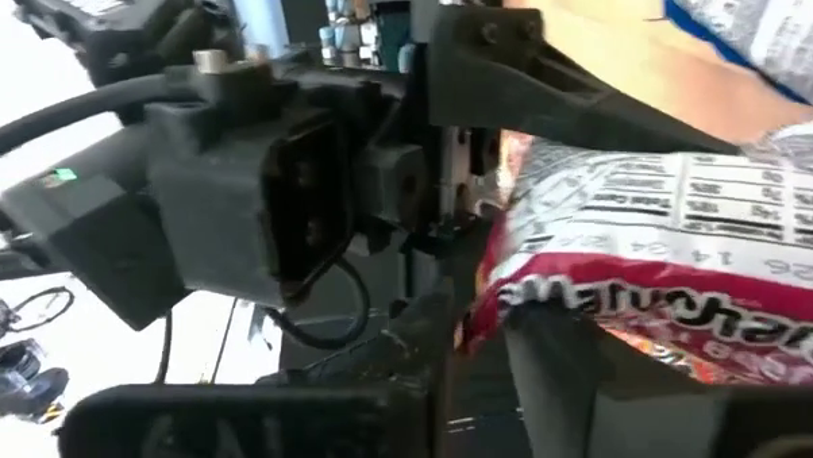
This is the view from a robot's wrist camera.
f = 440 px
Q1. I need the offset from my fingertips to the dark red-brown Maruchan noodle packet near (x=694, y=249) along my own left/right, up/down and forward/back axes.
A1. Right 4.3 cm; up 1.8 cm; back 1.5 cm.

